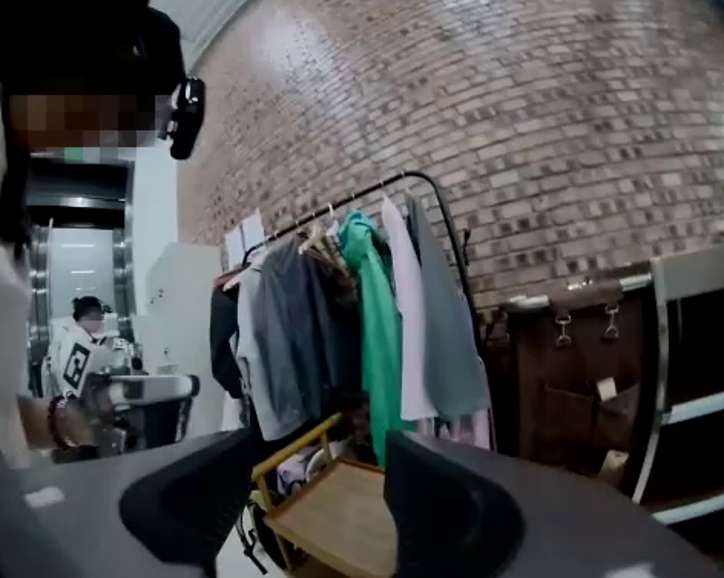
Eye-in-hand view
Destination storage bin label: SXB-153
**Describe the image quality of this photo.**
Soft and slightly blurry, with wide-angle distortion.

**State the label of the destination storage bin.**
The destination storage bin label is SXB-153.

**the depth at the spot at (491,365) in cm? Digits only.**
83.3

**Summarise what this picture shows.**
A gripper's dark jaws point towards a rack of clothes in front of a brick wall, with a person close by on the left and another in the background.

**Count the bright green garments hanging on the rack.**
There is one bright green garment on the rack.

